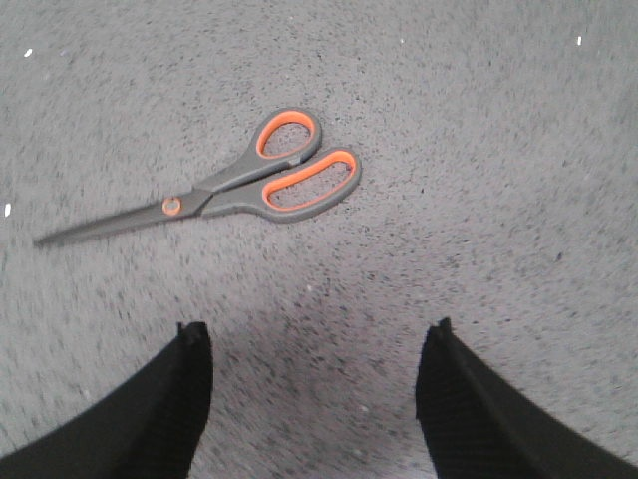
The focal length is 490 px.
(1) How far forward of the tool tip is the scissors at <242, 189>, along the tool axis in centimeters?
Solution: 19.8 centimeters
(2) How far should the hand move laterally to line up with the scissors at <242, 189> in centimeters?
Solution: 4.5 centimeters left
